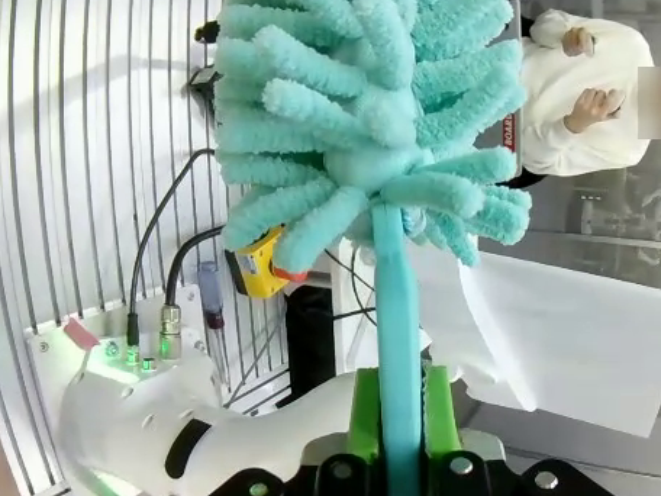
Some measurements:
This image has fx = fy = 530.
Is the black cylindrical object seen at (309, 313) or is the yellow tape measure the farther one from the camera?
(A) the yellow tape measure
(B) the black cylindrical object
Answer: B
